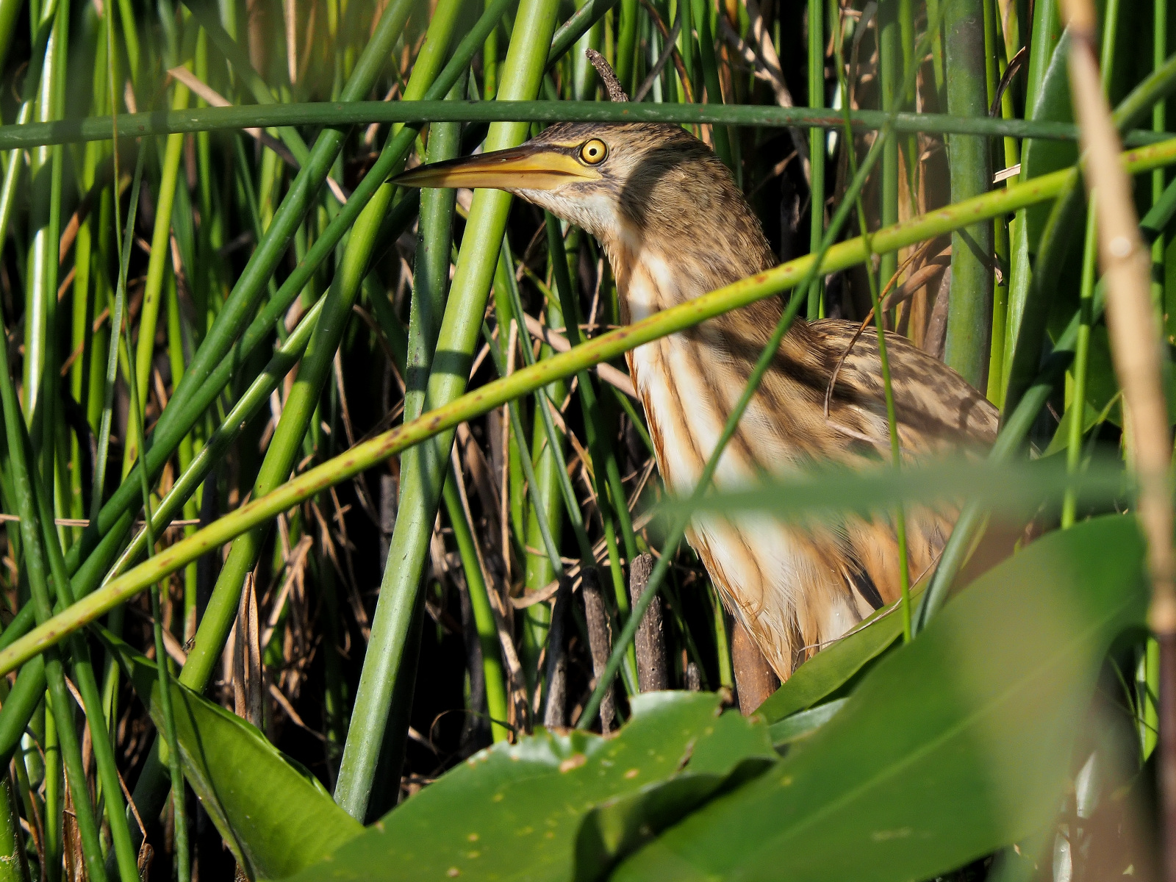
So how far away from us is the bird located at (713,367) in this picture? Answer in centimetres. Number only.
52.2
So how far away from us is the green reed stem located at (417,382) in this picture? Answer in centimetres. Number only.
43.8
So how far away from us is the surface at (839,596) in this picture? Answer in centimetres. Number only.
51.5
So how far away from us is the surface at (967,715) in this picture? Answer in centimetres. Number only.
32.1
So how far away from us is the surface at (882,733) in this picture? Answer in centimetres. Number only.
32.0
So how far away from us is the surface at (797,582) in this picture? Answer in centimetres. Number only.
52.0
